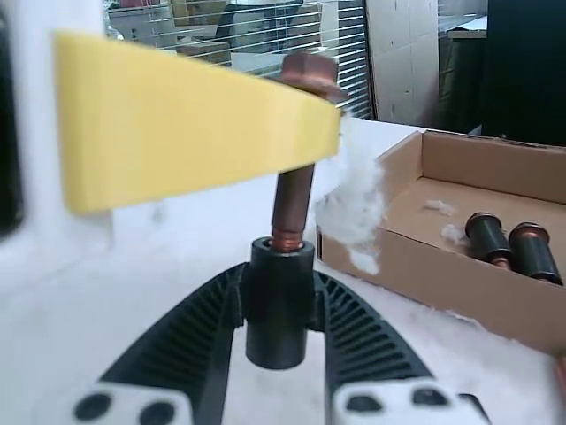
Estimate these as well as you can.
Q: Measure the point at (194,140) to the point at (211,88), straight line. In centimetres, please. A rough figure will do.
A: 1 centimeter
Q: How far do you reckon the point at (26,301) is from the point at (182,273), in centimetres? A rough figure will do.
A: 9 centimeters
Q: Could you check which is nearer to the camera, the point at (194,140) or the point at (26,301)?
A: the point at (194,140)
